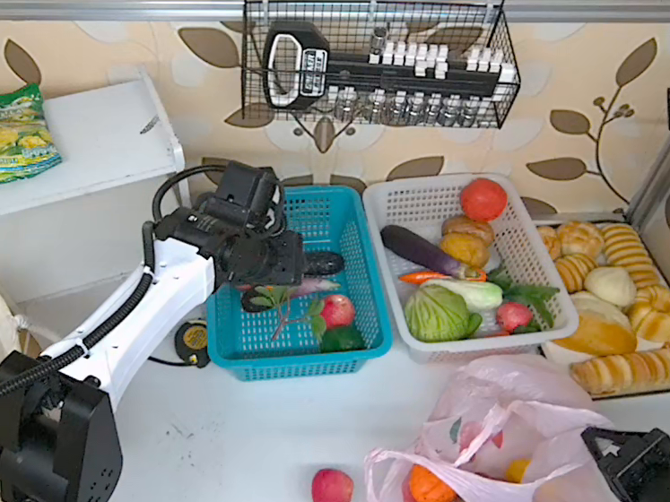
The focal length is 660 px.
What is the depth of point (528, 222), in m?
1.08
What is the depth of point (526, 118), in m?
1.09
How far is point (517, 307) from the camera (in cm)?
102.9
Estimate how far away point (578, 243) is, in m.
1.14
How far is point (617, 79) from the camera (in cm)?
103.9
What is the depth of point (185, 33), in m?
0.98
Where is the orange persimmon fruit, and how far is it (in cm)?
(430, 496), 83.5 cm
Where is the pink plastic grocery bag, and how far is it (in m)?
(502, 489), 0.694 m
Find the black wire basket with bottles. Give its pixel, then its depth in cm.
(325, 49), 83.1 cm
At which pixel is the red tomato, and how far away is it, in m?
(482, 198), 1.112 m
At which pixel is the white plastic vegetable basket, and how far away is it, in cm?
(422, 204), 116.4 cm
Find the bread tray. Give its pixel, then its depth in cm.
(635, 333), 103.3 cm
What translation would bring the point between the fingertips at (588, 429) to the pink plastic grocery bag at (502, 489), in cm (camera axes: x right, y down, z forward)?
-10.8, 5.5, -3.8
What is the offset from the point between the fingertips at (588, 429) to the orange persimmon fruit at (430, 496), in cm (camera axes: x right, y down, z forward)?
-15.1, 10.7, 10.4
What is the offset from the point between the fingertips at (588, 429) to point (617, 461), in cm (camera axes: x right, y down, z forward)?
-2.1, 0.7, -10.4
